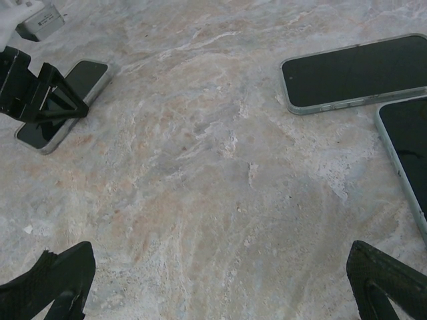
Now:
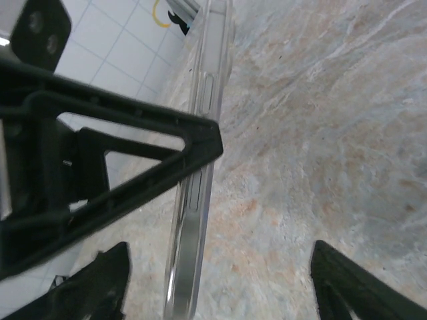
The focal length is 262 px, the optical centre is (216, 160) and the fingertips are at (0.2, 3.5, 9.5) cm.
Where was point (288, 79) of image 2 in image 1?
[146, 54]
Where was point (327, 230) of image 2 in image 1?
[136, 158]
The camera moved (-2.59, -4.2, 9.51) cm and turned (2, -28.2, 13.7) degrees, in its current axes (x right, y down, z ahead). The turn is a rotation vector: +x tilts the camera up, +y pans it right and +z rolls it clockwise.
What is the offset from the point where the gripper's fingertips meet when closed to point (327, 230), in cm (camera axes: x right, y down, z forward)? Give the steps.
Same point in image 1: (136, 158)
Lens distortion: small
Without the rotation = (136, 158) rotated by (-2, 28.2, -13.7) degrees = (270, 170)
Disparity in y = 170 − 230 = -60 px
Pixels from centre = 170 − 160 = 10 px
Depth = (focal length × move down − pixels from centre × move ahead) / disparity = (262 × (-4.2) − 10 × 9.51) / (-60) = (-1100.4 − 95.1) / (-60) = -1195.5 / (-60) = 19.9 cm
Right of the camera = (x − centre x) × depth / focal length = (327 − 216) × 19.9 / 262 = 8.4 cm
Down from the camera = (y − centre y) × depth / focal length = (230 − 160) × 19.9 / 262 = 5.3 cm
Offset = (right, down, depth) − fingertips = (8.4, 5.3, 19.9) − (0.2, 3.5, 9.5) = (8.2, 1.8, 10.4) cm
Is that point where the fingertips would close? no
